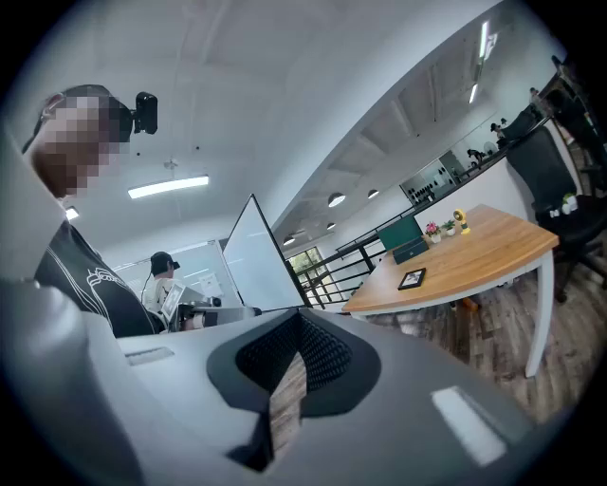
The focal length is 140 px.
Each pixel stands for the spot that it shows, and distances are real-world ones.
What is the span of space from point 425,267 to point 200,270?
10.893ft

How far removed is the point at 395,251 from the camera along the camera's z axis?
0.99 metres

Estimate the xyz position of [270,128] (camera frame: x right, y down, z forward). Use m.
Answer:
(-0.602, -2.123, 2.275)

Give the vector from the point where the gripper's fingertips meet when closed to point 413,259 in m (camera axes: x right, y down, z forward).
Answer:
(0.738, 0.070, 0.695)

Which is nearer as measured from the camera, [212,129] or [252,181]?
[212,129]

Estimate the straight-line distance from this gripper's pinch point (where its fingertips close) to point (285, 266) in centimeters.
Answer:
82.7

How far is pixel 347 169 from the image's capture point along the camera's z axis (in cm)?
469.7

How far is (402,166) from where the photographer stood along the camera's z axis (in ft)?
15.30

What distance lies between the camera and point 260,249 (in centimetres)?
110.9

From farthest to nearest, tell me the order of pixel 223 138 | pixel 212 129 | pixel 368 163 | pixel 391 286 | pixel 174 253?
pixel 368 163
pixel 174 253
pixel 223 138
pixel 212 129
pixel 391 286

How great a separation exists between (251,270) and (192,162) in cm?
252.9

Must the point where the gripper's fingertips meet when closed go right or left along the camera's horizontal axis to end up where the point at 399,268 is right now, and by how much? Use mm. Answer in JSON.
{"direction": "right", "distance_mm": 645}

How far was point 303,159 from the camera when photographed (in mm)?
2035

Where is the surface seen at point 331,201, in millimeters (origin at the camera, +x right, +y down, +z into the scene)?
(769, -1048, 3713)

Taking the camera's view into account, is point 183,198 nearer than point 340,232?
Yes

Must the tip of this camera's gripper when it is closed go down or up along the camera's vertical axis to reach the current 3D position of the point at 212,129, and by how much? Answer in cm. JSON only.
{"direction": "up", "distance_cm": 195.2}

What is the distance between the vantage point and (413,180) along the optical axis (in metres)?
5.12

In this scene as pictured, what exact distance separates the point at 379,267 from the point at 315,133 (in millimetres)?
1914

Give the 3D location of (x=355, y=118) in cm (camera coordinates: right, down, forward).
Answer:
(58.9, -137.7, 126.6)

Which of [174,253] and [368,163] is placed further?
[368,163]

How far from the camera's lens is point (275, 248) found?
0.96 m

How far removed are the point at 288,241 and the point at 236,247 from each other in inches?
178.48

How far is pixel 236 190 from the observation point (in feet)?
10.64

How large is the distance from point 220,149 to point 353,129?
2.37 metres

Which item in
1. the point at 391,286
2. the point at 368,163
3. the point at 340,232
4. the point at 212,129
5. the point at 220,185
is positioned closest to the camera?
the point at 391,286

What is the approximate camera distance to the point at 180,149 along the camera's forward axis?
1.80m

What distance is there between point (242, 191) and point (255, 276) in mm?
2821
